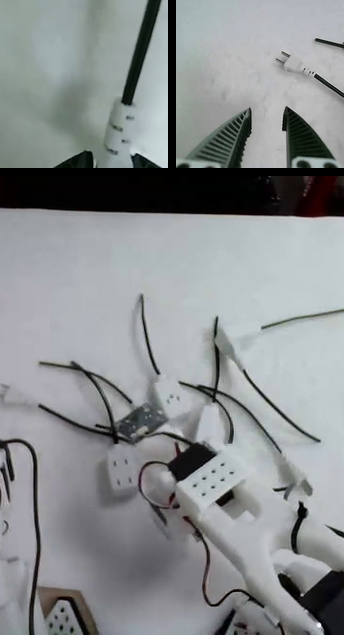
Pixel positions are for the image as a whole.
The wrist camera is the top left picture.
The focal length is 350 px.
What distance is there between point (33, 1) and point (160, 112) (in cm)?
5.7

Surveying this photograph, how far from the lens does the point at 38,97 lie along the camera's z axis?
12.7 cm

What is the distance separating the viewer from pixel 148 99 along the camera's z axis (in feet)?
0.405

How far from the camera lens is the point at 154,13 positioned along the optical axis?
9.6 cm

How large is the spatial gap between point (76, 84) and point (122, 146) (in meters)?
0.028

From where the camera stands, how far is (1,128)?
0.439 ft

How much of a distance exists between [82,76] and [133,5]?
29 millimetres

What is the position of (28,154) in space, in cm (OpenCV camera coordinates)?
(-2.2, 2.7, 13.8)

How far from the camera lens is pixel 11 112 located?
131 mm

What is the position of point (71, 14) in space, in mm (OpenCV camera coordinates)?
(-4, -22, 114)

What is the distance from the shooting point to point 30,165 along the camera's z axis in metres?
0.140

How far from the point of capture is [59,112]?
129 millimetres

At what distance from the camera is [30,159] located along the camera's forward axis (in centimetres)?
13.9

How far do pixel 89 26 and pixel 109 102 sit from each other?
2.8cm

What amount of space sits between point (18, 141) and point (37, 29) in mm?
45

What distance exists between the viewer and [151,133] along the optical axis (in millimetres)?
129

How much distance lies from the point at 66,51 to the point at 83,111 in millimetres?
23

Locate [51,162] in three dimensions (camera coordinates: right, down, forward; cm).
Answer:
(-1.3, 3.1, 13.8)
